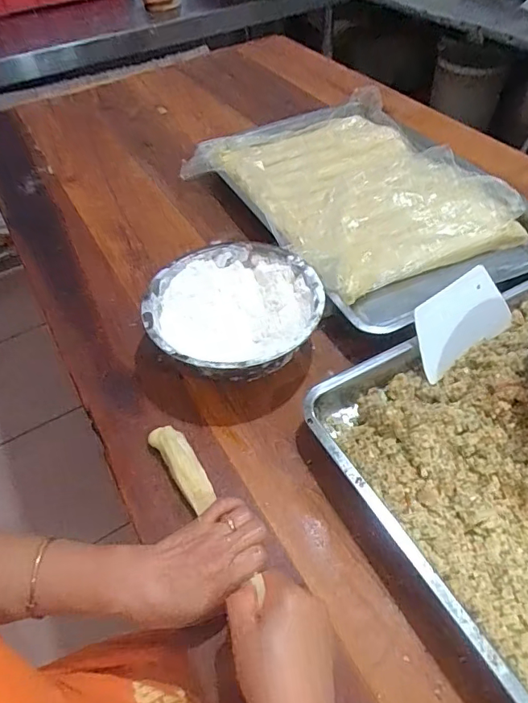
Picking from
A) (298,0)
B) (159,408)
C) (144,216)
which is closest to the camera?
(159,408)

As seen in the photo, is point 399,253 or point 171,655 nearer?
point 171,655

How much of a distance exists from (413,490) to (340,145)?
0.703m

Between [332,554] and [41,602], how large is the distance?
265 mm

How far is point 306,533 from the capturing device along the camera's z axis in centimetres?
49.1

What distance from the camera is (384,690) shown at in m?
0.403

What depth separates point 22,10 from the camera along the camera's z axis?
157.6 cm

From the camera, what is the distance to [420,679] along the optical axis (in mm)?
406

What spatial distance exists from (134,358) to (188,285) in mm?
128

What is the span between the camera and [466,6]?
2022 mm

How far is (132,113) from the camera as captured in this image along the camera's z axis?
4.263 feet

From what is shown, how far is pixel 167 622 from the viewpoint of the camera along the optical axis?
1.331 ft

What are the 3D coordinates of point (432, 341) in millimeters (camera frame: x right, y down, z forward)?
(208, -12, 593)

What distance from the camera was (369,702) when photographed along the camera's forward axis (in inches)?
15.36

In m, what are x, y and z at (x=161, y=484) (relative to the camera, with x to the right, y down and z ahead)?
(-0.114, 0.147, 0.532)

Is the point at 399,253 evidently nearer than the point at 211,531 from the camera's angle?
No

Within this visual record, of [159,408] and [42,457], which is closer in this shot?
[159,408]

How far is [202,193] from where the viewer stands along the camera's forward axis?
90.4cm

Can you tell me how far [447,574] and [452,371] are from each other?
252 millimetres

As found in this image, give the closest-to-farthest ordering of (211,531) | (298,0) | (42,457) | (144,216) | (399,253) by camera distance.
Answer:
(211,531) → (399,253) → (144,216) → (42,457) → (298,0)

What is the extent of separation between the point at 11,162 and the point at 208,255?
608 mm

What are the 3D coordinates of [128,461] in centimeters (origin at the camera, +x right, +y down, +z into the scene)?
(-15.6, 12.6, 55.3)

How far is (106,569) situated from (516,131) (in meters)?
1.825
